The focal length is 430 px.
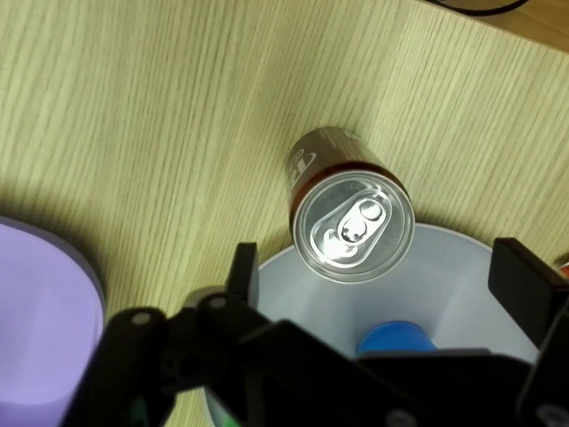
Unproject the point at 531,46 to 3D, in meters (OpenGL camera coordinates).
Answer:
(0.149, 0.101, -0.260)

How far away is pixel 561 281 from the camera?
12.8 cm

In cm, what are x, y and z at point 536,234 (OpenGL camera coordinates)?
(17.7, -1.5, -30.3)

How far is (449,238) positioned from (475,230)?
0.75 inches

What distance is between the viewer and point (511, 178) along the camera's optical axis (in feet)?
0.947

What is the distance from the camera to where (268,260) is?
30.0 centimetres

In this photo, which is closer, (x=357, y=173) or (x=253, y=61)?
(x=357, y=173)

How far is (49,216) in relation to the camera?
0.963 ft

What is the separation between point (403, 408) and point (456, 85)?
0.790ft

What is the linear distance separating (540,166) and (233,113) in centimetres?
20.4

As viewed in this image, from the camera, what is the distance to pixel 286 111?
0.272m

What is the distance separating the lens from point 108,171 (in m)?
0.283

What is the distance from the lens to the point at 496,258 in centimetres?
15.6

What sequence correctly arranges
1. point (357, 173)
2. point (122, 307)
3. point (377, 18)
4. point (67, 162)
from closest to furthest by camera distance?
point (357, 173) < point (377, 18) < point (67, 162) < point (122, 307)

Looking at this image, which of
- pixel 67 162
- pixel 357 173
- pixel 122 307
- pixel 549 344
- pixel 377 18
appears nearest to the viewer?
pixel 549 344

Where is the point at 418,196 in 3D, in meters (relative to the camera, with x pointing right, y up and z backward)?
(0.091, 0.012, -0.292)

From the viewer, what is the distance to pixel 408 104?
27.1 cm

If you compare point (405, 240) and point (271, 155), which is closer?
point (405, 240)

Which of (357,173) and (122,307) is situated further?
(122,307)

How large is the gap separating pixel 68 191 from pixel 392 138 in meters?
0.214

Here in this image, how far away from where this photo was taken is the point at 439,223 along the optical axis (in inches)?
11.81

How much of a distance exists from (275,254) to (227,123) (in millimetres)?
93

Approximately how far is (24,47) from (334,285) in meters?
0.247
